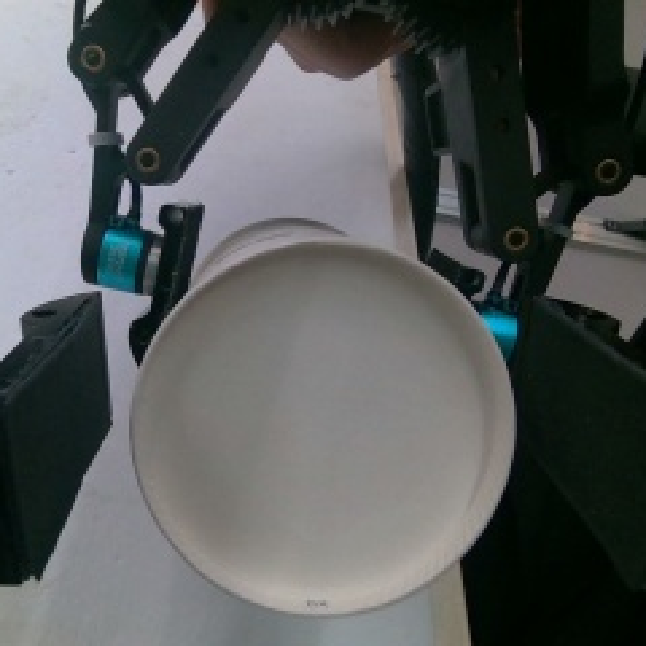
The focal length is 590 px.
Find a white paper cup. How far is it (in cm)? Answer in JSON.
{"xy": [324, 415], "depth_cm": 8.2}
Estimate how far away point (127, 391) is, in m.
0.225
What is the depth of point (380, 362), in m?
0.082
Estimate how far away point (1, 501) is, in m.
0.071
